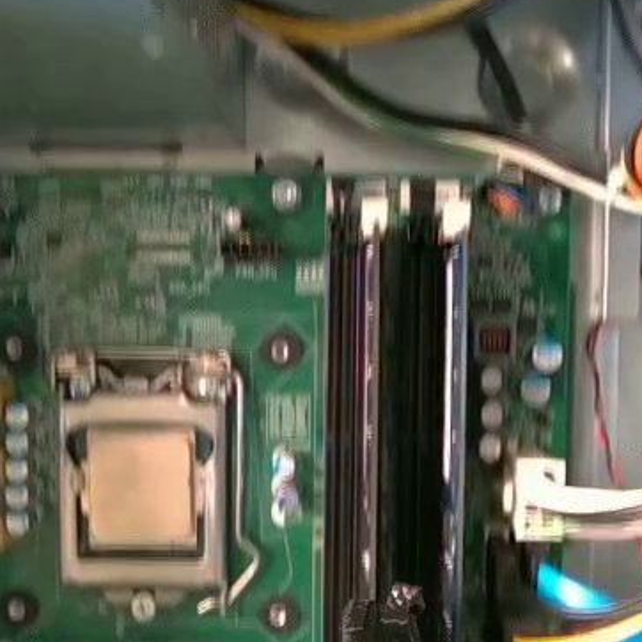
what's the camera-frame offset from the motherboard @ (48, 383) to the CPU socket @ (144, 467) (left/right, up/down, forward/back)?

right 2.8 cm, then down 2.3 cm, then back 0.3 cm

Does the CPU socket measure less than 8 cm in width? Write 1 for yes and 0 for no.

1

